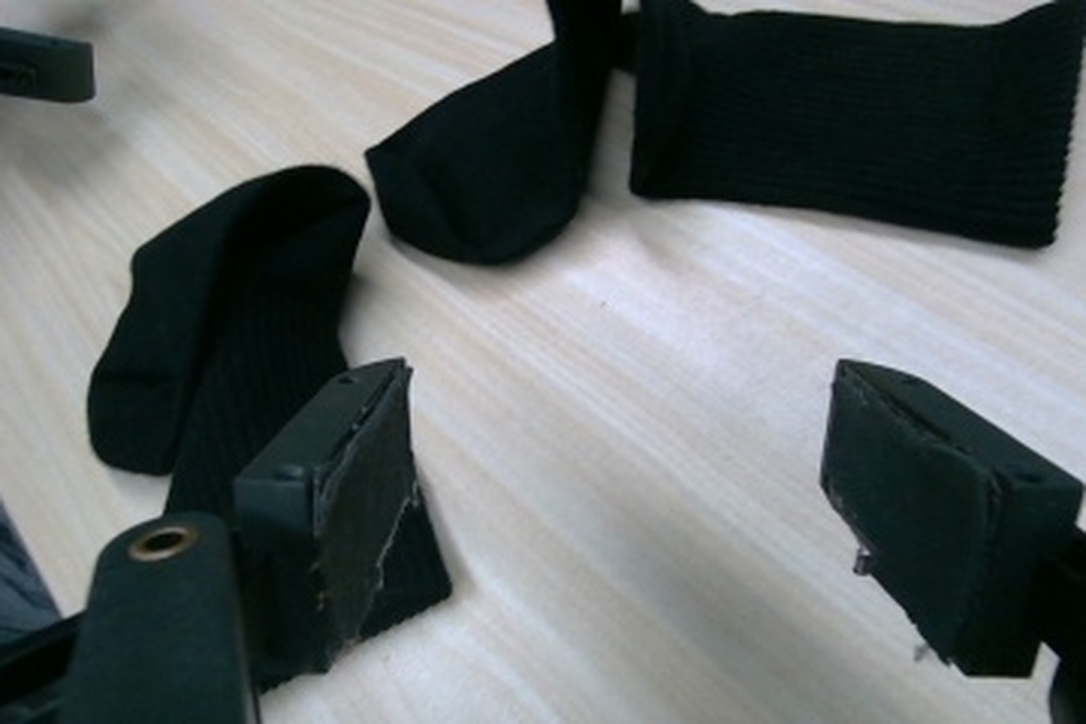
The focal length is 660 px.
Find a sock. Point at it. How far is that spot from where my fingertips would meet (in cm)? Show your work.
Where the fingertips would meet: pixel (611, 399), depth ~ 11.2 cm
Sock: pixel (478, 173), depth ~ 20.5 cm
Ahead = object depth - fingertip depth = 20.5 - 11.2 = 9.3 cm
Right of the fingertips ~ -3.4 cm
Down from the fingertips ~ -6.5 cm
Total distance = sqrt(ahead**2 + right**2 + down**2) = sqrt(9.3**2 + (-3.4)**2 + (-6.5)**2) = 11.8 cm
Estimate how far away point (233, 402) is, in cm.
16.5
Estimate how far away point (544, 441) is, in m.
0.172
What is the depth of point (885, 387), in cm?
8.8
